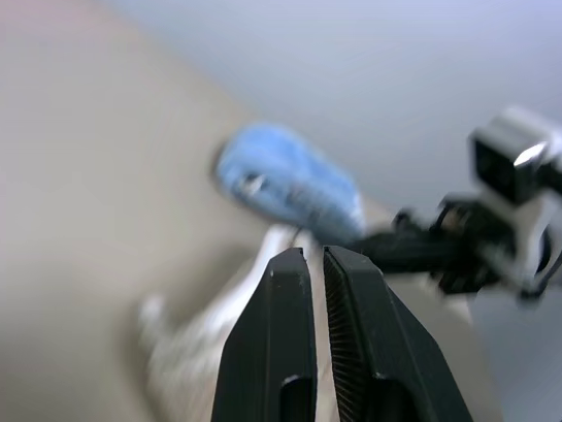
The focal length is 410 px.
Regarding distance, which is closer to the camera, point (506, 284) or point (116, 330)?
point (116, 330)

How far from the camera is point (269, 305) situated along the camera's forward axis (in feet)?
0.22

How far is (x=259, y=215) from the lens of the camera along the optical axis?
0.35 m

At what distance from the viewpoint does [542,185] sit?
0.22 metres

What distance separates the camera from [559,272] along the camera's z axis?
23.7 cm

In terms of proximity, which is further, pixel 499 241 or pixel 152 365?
pixel 499 241

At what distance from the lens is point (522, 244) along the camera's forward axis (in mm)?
233

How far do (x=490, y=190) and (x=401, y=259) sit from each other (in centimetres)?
7.0

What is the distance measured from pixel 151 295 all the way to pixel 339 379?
15.4cm

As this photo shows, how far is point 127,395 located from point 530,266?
0.724 feet

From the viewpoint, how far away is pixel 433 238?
256 mm

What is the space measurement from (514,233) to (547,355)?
75.2cm

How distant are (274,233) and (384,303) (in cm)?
21.7

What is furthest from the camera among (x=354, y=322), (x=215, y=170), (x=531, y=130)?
(x=215, y=170)

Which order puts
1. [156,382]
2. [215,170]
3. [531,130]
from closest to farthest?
[156,382], [531,130], [215,170]

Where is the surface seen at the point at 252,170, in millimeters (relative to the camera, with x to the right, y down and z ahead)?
(-23, -32, 331)

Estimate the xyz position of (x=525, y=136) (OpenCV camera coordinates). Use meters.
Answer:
(0.131, -0.040, 0.221)

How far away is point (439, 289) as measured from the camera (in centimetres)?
26.5

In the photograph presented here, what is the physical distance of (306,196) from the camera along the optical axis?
33.9cm

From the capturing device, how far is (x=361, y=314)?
0.07 metres

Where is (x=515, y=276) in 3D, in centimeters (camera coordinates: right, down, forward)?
(13.6, 3.8, 23.7)

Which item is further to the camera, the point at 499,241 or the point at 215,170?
the point at 215,170

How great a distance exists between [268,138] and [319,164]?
2.11 inches
